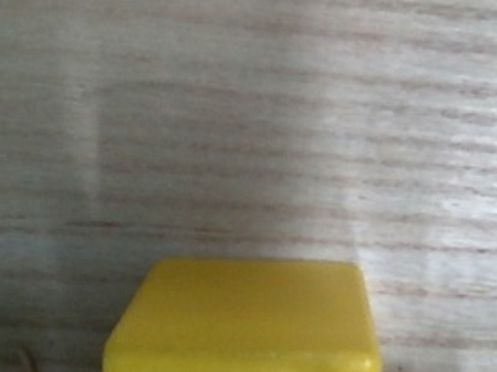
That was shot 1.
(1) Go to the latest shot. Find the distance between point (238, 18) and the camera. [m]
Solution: 0.161 m.
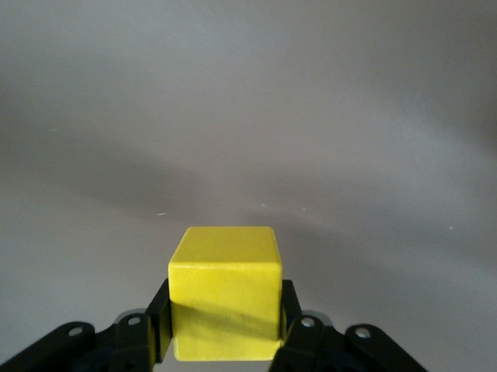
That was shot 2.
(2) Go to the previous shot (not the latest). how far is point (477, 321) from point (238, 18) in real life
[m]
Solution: 0.091 m.
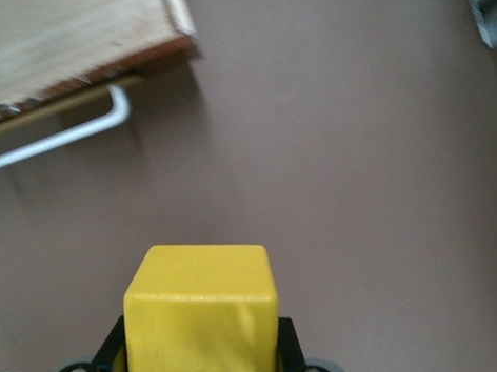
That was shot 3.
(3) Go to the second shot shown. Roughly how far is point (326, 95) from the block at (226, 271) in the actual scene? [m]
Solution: 0.196 m.
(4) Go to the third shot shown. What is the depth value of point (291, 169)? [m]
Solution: 0.509 m.
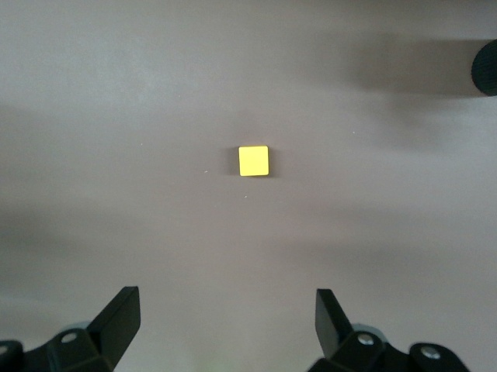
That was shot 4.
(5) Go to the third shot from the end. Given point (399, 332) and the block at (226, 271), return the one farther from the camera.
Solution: Point (399, 332).
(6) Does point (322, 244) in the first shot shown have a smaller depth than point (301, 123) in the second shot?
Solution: Yes.
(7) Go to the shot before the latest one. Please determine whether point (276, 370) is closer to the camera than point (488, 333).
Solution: Yes.
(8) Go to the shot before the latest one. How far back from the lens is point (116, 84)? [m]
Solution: 0.365 m.
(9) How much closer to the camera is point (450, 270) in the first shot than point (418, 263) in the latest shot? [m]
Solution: 0.432 m.
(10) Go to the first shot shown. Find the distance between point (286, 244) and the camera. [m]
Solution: 0.172 m.
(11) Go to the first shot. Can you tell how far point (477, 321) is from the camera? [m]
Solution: 0.173 m.
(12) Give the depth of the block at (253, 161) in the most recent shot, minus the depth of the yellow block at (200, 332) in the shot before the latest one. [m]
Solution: 0.385 m.
